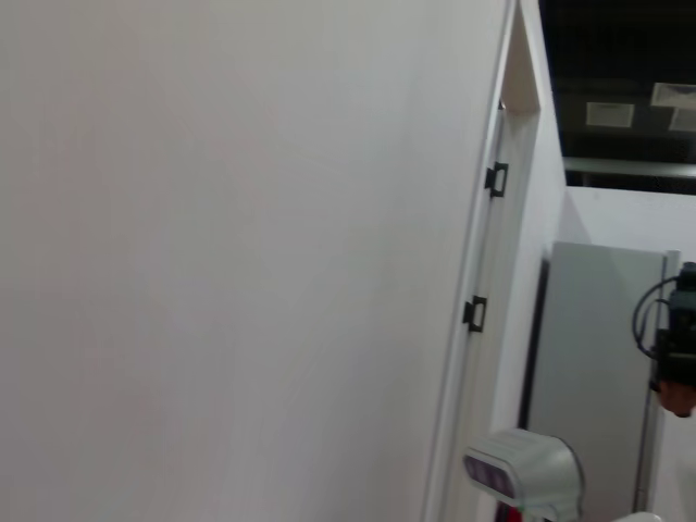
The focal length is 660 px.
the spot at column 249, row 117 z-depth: 52.1 cm
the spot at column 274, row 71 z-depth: 54.3 cm
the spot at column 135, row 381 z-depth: 45.1 cm
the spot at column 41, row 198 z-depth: 36.3 cm
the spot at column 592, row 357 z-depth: 220.4 cm
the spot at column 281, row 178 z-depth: 57.7 cm
